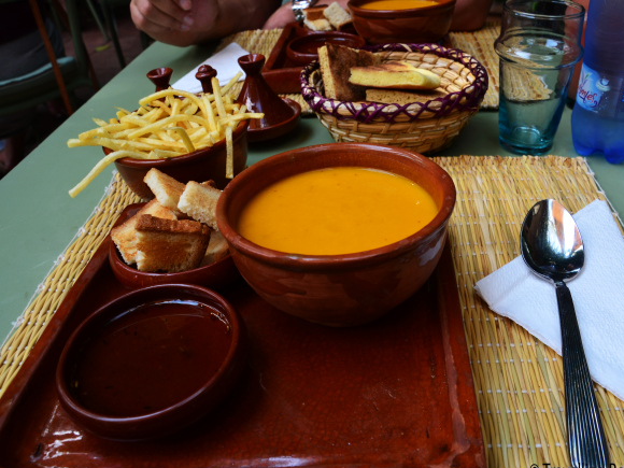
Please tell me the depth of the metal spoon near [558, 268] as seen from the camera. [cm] I'd estimate 37.0 centimetres.
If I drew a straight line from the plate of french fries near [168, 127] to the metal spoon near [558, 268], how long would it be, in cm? Roughly 28.3 centimetres in a straight line.
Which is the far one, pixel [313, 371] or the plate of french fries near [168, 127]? The farther one is the plate of french fries near [168, 127].
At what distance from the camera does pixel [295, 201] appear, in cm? Roughly 36.4 centimetres.
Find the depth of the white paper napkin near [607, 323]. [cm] I'd say 33.6 centimetres.
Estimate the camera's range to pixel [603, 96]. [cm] 47.3 centimetres, roughly.
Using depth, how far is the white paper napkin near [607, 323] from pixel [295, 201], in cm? It's about 19.1 centimetres.
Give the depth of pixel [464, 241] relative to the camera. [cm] About 42.1 centimetres from the camera.
